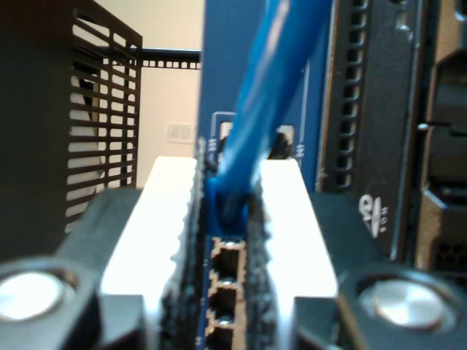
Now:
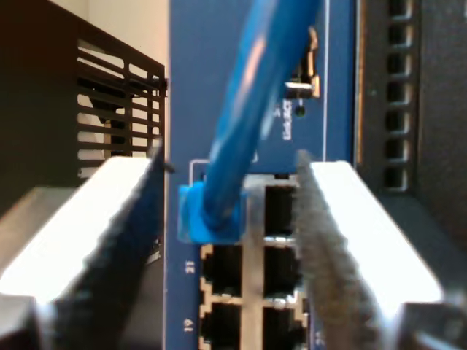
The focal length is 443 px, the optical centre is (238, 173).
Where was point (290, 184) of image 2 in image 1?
[281, 130]
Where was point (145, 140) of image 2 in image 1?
[121, 105]
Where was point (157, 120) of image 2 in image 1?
[133, 88]
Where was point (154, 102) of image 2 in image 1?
[131, 70]
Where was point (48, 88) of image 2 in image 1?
[50, 52]
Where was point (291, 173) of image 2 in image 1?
[282, 123]
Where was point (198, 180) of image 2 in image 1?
[219, 125]
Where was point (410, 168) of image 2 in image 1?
[357, 120]
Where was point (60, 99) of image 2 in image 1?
[58, 62]
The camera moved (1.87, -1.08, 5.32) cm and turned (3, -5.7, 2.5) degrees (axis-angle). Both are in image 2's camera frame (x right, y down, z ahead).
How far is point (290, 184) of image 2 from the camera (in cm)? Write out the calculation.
In image 1: (281, 130)
Lens distortion: small
Corrected for the turn = (281, 130) rotated by (-3, 5.7, -2.5) degrees = (324, 150)
Parallax in x = 324 - 290 = 34 px
Pixels from centre = 324 - 238 = 86 px
Depth = (focal length * move right - pixels from centre * move ahead) / parallax = (443 * 1.87 - 86 * 5.32) / 34 = (828.41 - 457.52) / 34 = 370.89 / 34 = 10.9 cm
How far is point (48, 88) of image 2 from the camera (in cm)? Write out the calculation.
In image 1: (50, 52)
Lens distortion: small
Corrected for the turn = (50, 52) rotated by (-3, 5.7, -2.5) degrees = (98, 87)
Parallax in x = 98 - 48 = 50 px
Pixels from centre = 98 - 238 = -140 px
Depth = (focal length * move right - pixels from centre * move ahead) / parallax = (443 * 1.87 - (-140) * 5.32) / 50 = (828.41 - (-744.8)) / 50 = 1573.21 / 50 = 31.5 cm
